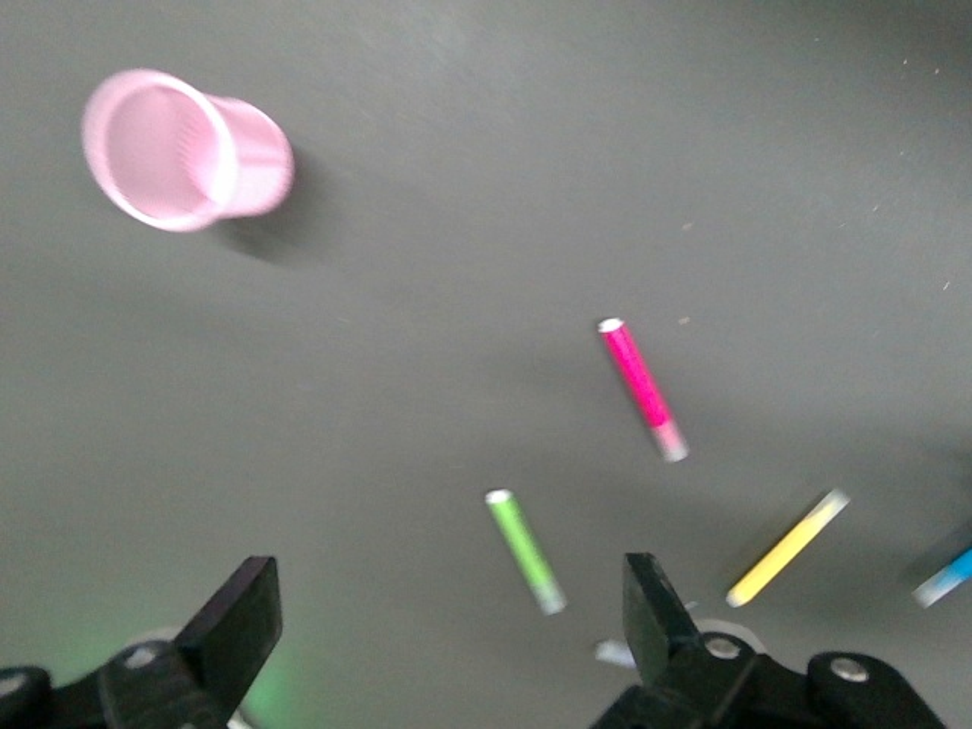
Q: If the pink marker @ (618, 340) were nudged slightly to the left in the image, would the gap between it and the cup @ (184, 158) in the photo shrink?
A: yes
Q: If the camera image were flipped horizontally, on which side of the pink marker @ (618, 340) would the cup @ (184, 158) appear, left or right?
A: right
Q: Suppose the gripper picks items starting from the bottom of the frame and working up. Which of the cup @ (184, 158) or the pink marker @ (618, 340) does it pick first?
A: the pink marker
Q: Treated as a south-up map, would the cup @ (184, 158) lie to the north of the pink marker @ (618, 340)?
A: no
